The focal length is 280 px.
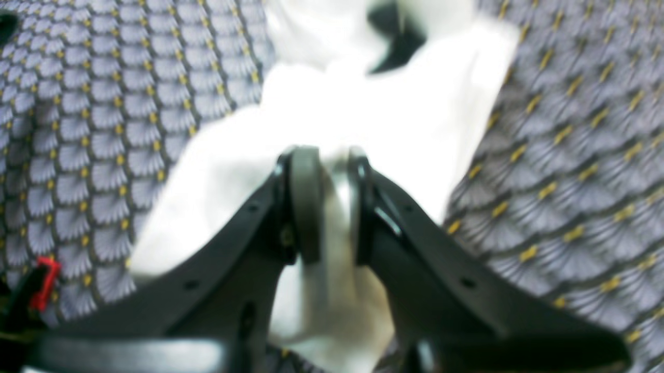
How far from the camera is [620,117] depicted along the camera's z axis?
172 millimetres

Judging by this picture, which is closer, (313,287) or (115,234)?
(313,287)

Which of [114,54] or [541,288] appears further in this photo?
[114,54]

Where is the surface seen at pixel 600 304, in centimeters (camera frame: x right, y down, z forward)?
(13.4, 5.9, 14.1)

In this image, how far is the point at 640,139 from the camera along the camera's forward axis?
0.166 m

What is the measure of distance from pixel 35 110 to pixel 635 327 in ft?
1.397

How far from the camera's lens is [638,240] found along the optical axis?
14.9cm

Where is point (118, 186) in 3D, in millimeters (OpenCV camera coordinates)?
(-150, 0, 197)

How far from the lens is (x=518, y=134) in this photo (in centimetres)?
17.6

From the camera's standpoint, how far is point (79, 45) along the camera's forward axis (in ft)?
0.814

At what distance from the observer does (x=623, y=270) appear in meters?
0.145

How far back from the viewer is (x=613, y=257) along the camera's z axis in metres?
0.147

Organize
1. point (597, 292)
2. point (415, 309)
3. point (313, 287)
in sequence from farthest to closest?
point (597, 292) > point (313, 287) > point (415, 309)

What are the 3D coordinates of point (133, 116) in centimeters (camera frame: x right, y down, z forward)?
(-15.3, -5.4, 21.6)

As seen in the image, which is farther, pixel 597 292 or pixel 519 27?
pixel 519 27

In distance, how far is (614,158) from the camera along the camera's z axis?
16.4 centimetres

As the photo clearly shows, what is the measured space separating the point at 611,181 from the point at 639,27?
12.4cm

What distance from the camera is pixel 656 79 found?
178 mm

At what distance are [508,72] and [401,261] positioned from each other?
181mm

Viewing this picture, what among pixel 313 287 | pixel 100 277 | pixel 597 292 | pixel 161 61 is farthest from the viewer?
pixel 161 61

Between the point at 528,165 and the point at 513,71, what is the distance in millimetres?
69

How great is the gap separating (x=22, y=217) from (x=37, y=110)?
93 mm

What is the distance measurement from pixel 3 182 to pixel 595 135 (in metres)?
0.413
